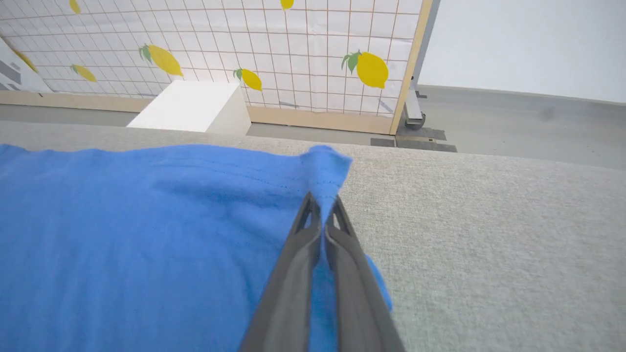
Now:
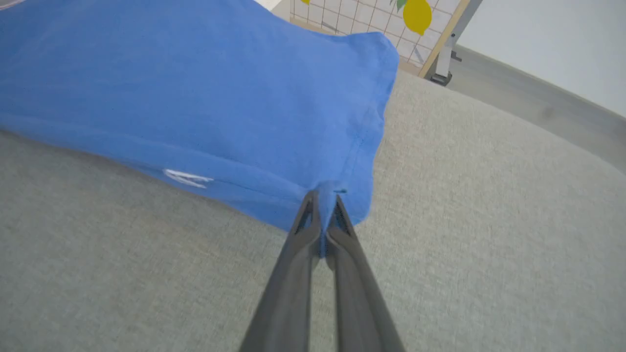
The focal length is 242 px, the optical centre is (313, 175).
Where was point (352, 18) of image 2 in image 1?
[308, 91]
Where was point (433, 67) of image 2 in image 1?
[404, 113]
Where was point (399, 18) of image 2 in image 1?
[355, 78]
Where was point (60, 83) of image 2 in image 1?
out of view
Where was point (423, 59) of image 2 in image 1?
[392, 109]
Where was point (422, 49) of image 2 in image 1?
[388, 99]
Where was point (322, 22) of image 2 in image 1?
[279, 102]
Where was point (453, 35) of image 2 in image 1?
[412, 78]
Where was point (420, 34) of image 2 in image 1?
[381, 87]
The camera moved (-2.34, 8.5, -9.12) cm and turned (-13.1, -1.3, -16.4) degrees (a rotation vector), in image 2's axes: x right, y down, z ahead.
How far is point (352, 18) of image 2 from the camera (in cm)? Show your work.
Same point in image 1: (308, 91)
Lens distortion: small
With the camera's turn undone = (308, 91) rotated by (13.1, 1.3, 16.4) degrees = (348, 26)
Disparity in y = 26 - 18 = 8 px, too small to triangulate
Estimated depth ≈ 71.2 cm
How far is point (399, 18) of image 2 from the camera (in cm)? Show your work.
Same point in image 1: (355, 78)
Lens distortion: small
With the camera's turn undone = (355, 78) rotated by (13.1, 1.3, 16.4) degrees = (404, 26)
Disparity in y = 26 - 18 = 8 px, too small to triangulate
Estimated depth ≈ 65.8 cm
